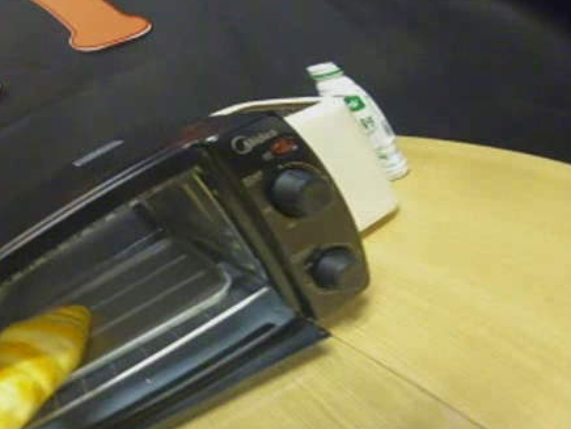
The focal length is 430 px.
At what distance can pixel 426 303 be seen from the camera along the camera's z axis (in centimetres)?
31.2

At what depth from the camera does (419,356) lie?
0.270 metres

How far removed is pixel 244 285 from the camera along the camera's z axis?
0.304 m

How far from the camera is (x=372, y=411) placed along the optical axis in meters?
0.241

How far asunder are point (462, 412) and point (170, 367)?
0.202m

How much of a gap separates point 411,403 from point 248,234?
0.510ft

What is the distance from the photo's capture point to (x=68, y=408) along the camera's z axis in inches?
9.77

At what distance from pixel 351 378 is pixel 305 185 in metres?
0.144

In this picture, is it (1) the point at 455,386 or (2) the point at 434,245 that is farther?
(2) the point at 434,245

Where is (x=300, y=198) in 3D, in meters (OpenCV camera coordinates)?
(0.009, -0.011, 0.255)

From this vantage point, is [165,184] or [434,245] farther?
[434,245]

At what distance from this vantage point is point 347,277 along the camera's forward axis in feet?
0.926

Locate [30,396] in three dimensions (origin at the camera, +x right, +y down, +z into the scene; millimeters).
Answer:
(-175, 144, 235)

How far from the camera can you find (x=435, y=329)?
0.286 m

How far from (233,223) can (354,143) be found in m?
0.188

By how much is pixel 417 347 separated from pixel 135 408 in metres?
0.206

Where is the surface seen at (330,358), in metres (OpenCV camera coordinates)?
(0.037, 0.112, 0.293)

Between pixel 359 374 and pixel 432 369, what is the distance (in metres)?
0.052

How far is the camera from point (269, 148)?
25.5 cm

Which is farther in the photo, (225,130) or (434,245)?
(434,245)

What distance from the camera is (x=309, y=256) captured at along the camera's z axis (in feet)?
0.910
